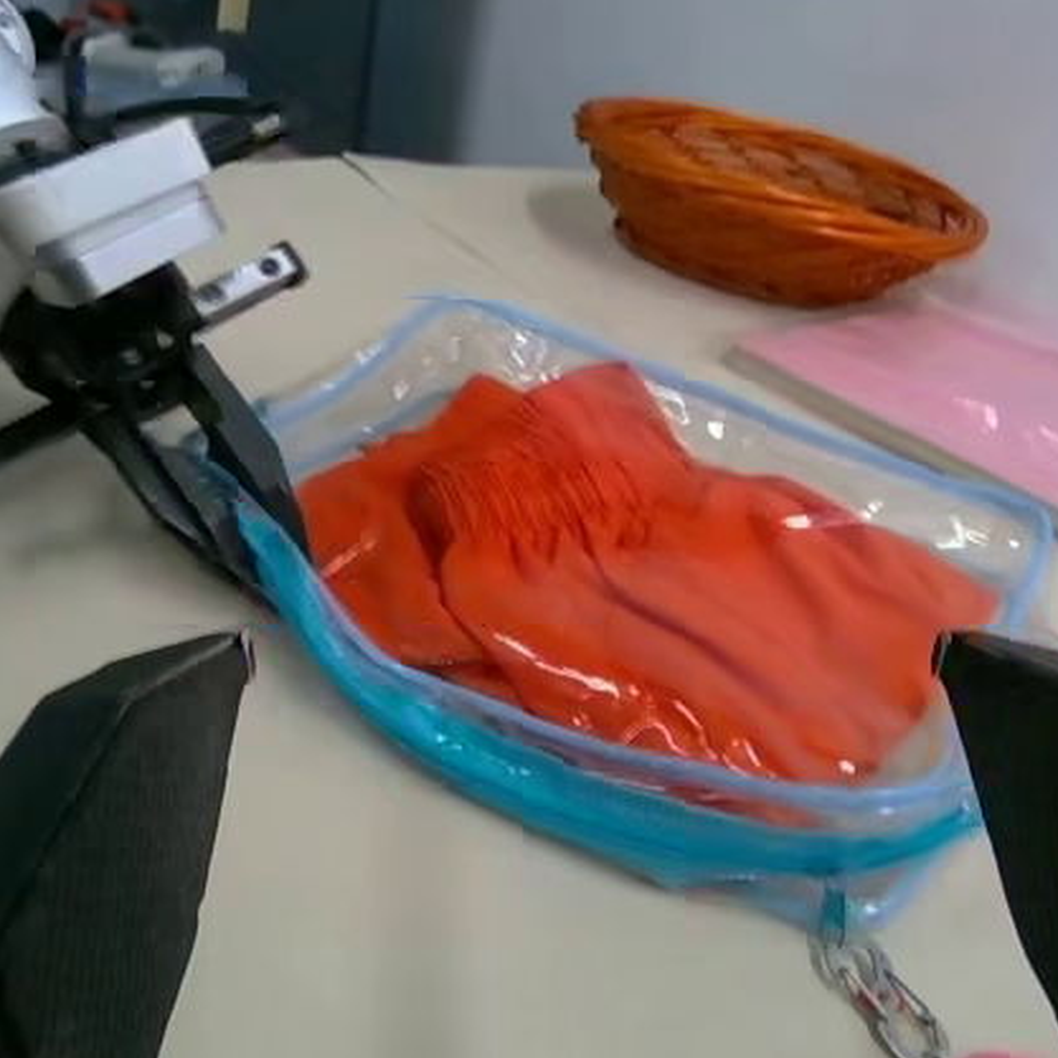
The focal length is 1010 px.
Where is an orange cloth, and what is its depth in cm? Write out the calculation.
Location: (536, 551)
Edges: (391, 439), (896, 746)
Size in pixels = √((896 - 391)² + (746 - 439)²) = 591 px
Physical size ≈ 18.8 cm
Depth = focal length · physical size / size in pixels = 1010 · 18.8 / 591 = 32.1 cm
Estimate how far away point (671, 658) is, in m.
0.283
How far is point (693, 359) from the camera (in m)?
0.551
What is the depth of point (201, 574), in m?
0.298
